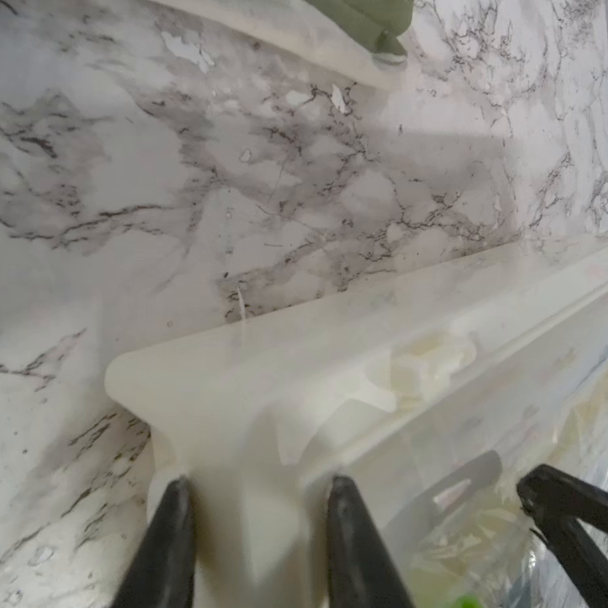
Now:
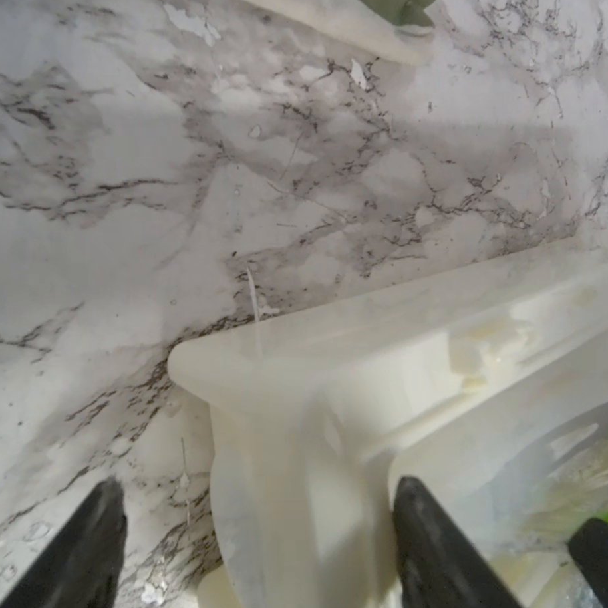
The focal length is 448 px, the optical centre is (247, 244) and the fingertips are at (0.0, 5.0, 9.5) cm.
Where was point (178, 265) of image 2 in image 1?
[174, 288]
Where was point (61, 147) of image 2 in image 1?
[63, 175]
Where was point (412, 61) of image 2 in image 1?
[386, 87]
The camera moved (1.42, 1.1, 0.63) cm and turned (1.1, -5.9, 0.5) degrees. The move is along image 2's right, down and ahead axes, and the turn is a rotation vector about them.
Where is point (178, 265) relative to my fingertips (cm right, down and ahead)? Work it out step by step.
Same point in image 1: (174, 288)
Lens distortion: small
With the camera's turn undone = (174, 288) rotated by (-1.1, 5.9, -0.5) degrees = (221, 297)
Shift in x = 221 − 178 = 43 px
Pixels from centre = 221 − 247 = -26 px
Depth = (focal length × move right − pixels from centre × move ahead) / shift = (448 × 1.42 − (-26) × 0.63) / 43 = (636.16 − (-16.38)) / 43 = 652.54 / 43 = 15.2 cm
Right of the camera = (x − centre x) × depth / focal length = (178 − 247) × 15.2 / 448 = -2.3 cm
Down from the camera = (y − centre y) × depth / focal length = (265 − 244) × 15.2 / 448 = 0.7 cm
From the fingertips = (right, down, depth) − fingertips = (-2.3, 0.7, 15.2) − (0.0, 5.0, 9.5) = (-2.3, -4.3, 5.7) cm
Would the fingertips close on that exact spot? no
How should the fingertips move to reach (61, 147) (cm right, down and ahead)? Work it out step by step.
Same point in image 1: (63, 175)
Lens distortion: small
With the camera's turn undone = (63, 175) rotated by (-1.1, 5.9, -0.5) degrees = (115, 187)
Shift in x = 115 − 61 = 54 px
Pixels from centre = 115 − 247 = -132 px
Depth = (focal length × move right − pixels from centre × move ahead) / shift = (448 × 1.42 − (-132) × 0.63) / 54 = (636.16 − (-83.16)) / 54 = 719.32 / 54 = 13.3 cm
Right of the camera ≈ -5.5 cm
Down from the camera ≈ -2.7 cm
From the fingertips = (right, down, depth) − fingertips = (-5.5, -2.7, 13.3) − (0.0, 5.0, 9.5) = (-5.5, -7.7, 3.8) cm
Would the fingertips close on that exact spot? no
